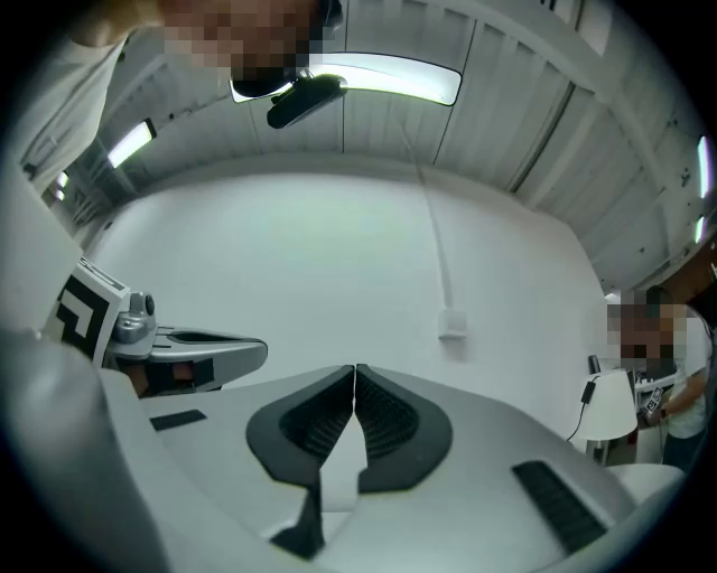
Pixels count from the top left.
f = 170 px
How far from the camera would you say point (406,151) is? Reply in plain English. In camera coordinates, point (406,151) has a depth of 1.059 meters.
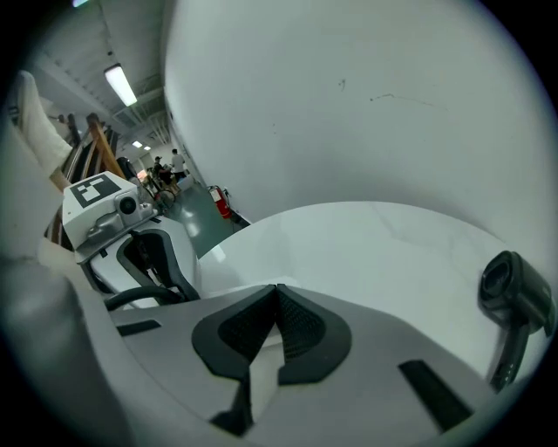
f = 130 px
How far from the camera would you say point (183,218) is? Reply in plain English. In camera coordinates, point (183,218) has a depth of 2.323 meters.
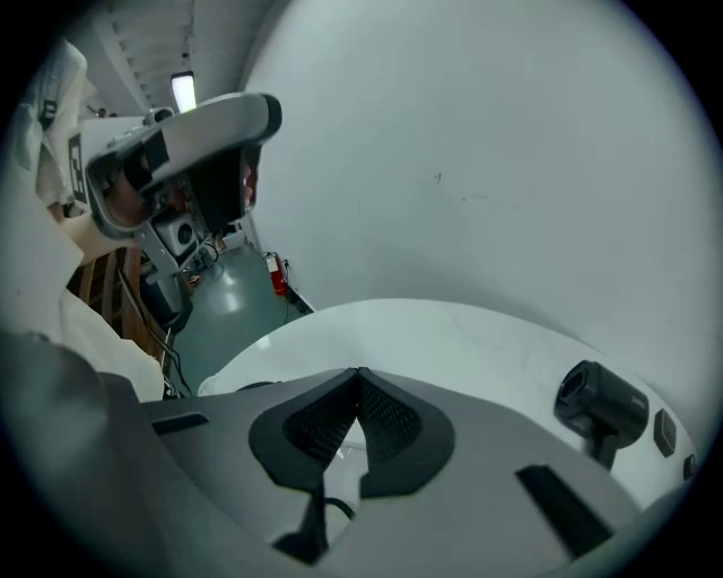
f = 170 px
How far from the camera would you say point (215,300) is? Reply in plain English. In camera coordinates, point (215,300) has a depth of 1.944 meters.
